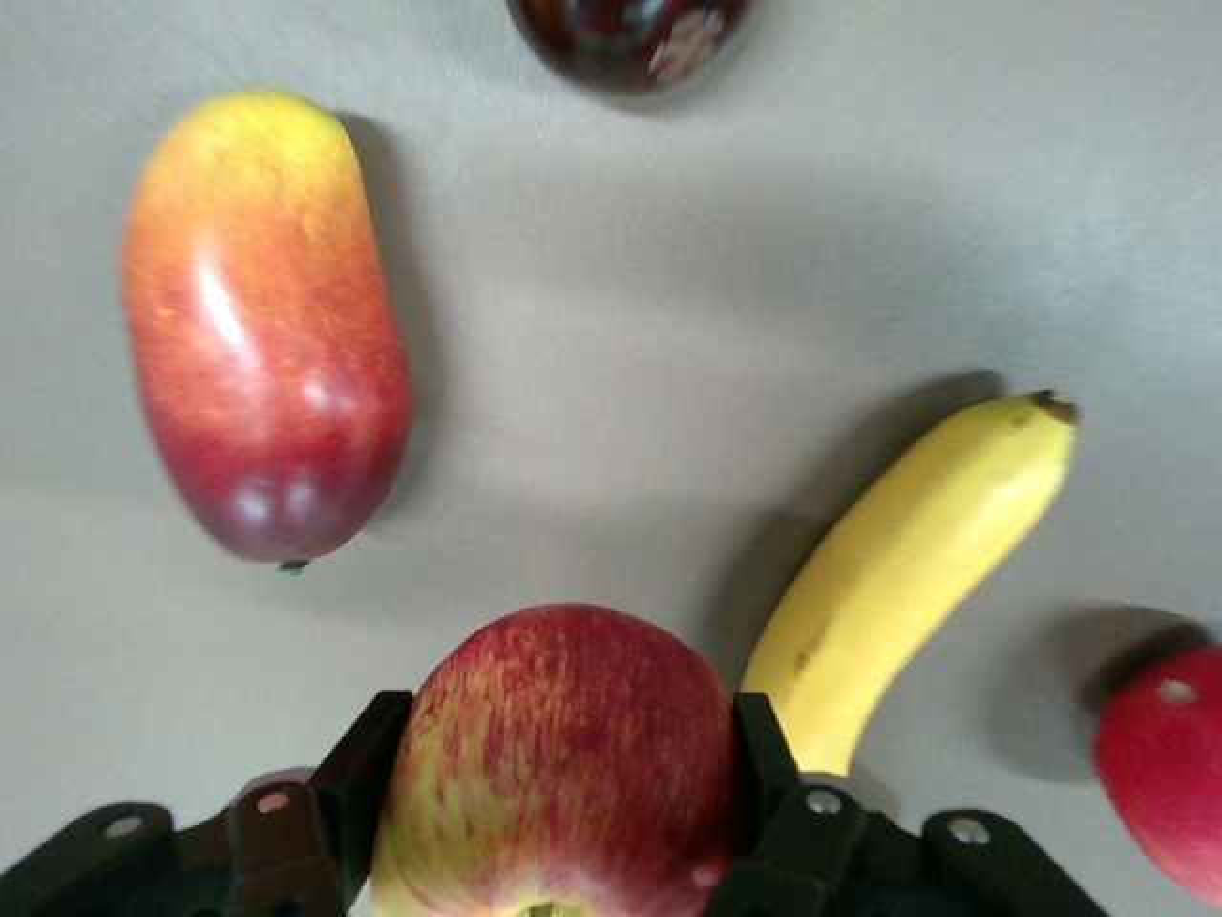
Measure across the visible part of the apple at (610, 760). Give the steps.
True span ≈ 5.9 cm
Edge pixels: (396, 760), (734, 760)
Span in pixels = 734 - 396 = 338 px
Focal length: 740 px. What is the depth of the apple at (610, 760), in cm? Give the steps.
Depth = focal length · true span / span in pixels = 740 · 5.9 / 338 = 12.9 cm
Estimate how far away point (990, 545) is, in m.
0.206
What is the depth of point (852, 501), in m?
0.243
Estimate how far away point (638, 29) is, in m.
0.152
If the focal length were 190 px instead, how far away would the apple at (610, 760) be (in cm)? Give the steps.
Depth = focal length · true span / span in pixels = 190 · 5.9 / 338 = 3.3 cm
